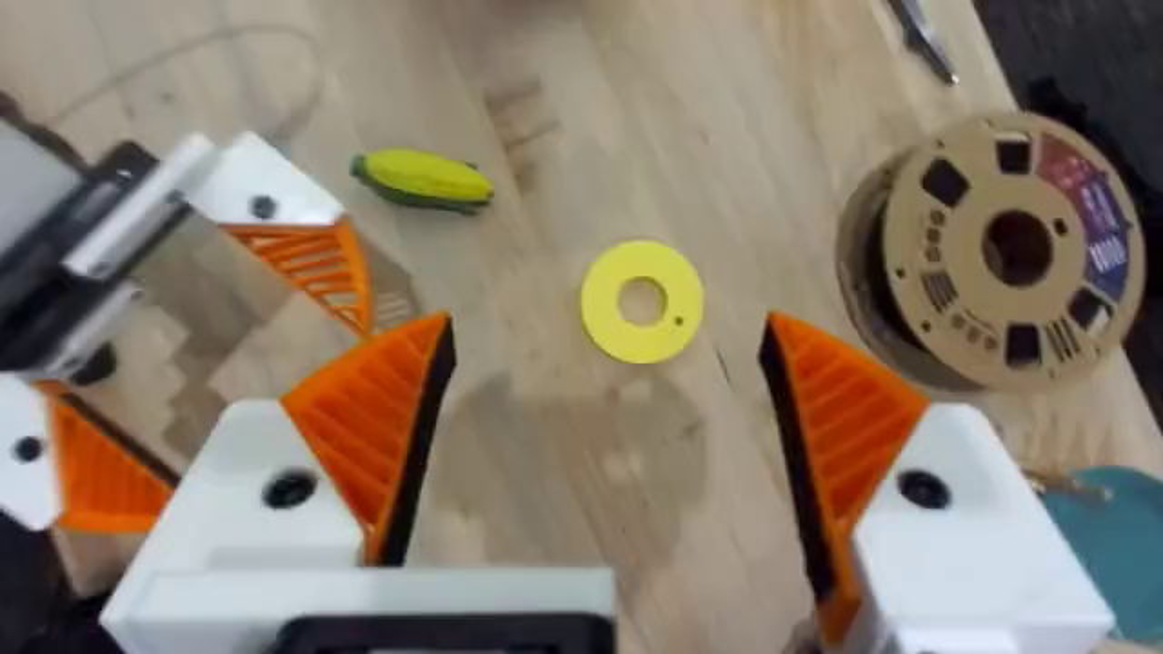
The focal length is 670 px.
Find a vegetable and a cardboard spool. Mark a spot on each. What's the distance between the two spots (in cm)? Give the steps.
Vegetable: at (422, 177), depth ≈ 44.4 cm
Cardboard spool: at (1003, 249), depth ≈ 48.2 cm
Gap in the image plane ≈ 41.5 cm
Depth gap = 48.2 − 44.4 = 3.8 cm
Straight-line distance = √(gap in the image plane² + depth gap²) = √(41.5² + 3.8²) = 41.7 cm
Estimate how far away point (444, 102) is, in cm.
48.5
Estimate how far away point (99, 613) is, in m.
0.402
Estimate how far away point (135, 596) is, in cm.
11.9
